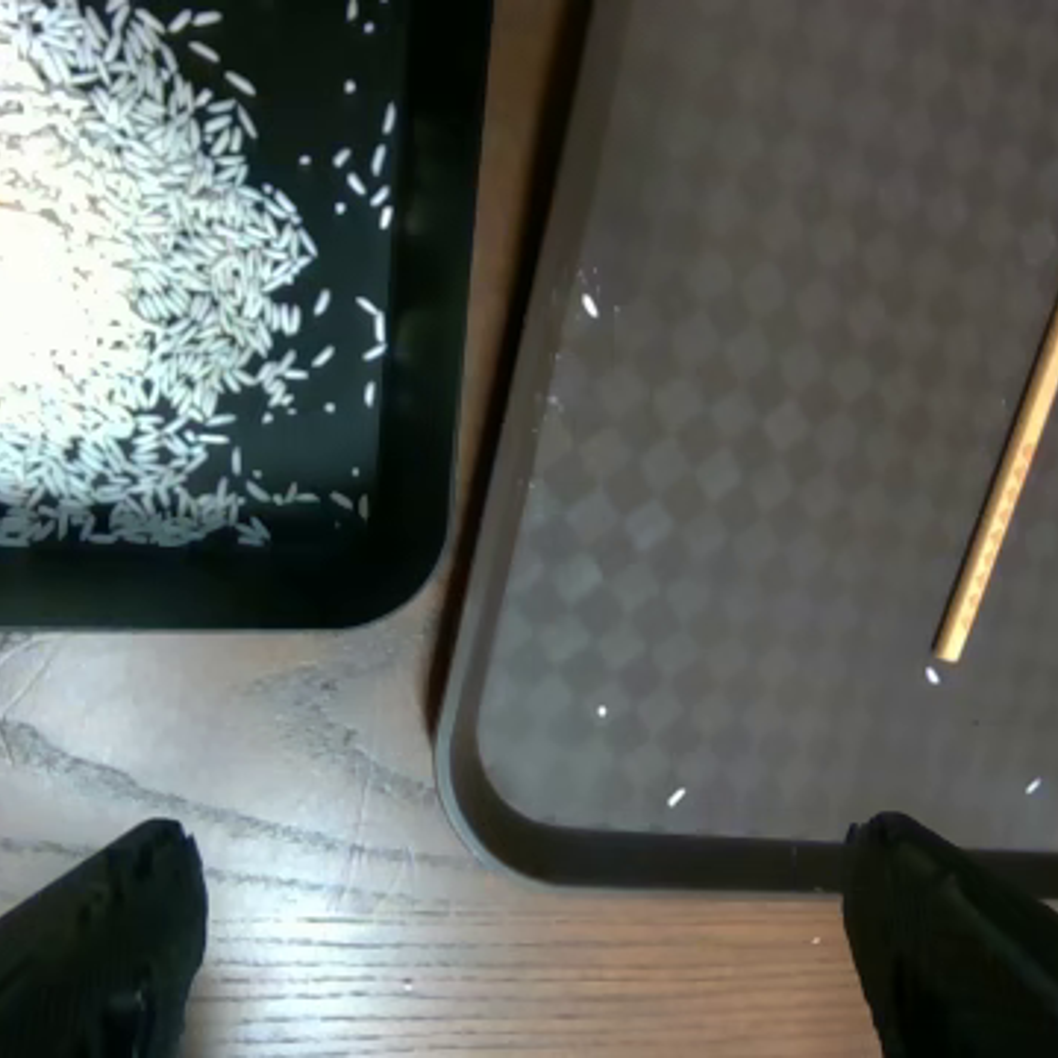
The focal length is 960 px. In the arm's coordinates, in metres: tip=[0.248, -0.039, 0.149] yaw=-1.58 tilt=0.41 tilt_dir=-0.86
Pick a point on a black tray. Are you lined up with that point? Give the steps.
Black tray: at (342, 568)
Going straight down, the gripper lands at: (326, 566)
Offset right in the image ≈ 0.005 m
Offset up in the image ≈ -0.002 m
Image right, in the arm's axes = (cos(yaw), sin(yaw)) = (cos(-1.58), sin(-1.58)) = (-0.009, -1.000)
Image up, in the arm's axes = (-sin(yaw), cos(yaw)) = (1.000, -0.009)
Move = offset right × image right + offset up × image up = 0.005 × (-0.009, -1.000) + (-0.002) × (1.000, -0.009) = (-0.002, -0.005) m
Target = tip + move = (0.248, -0.039) + (-0.002, -0.005) = (0.246, -0.044) m
Distance to move = √((-0.002)² + (-0.005)²) = 0.005 m
Lined up (within 0.02 m)? 0.005 < 0.02, so yes
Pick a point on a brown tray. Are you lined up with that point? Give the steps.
Brown tray: at (833, 166)
Going straight down, the gripper lands at: (326, 566)
Offset right in the image ≈ 0.140 m
Offset up in the image ≈ 0.101 m
Image right, in the arm's axes = (cos(yaw), sin(yaw)) = (cos(-1.58), sin(-1.58)) = (-0.009, -1.000)
Image up, in the arm's axes = (-sin(yaw), cos(yaw)) = (1.000, -0.009)
Move = offset right × image right + offset up × image up = 0.140 × (-0.009, -1.000) + 0.101 × (1.000, -0.009) = (0.100, -0.141) m
Target = tip + move = (0.248, -0.039) + (0.100, -0.141) = (0.348, -0.180) m
Distance to move = √(0.100² + (-0.141)²) = 0.173 m
Lined up (within 0.02 m)? 0.173 ≥ 0.02, so no
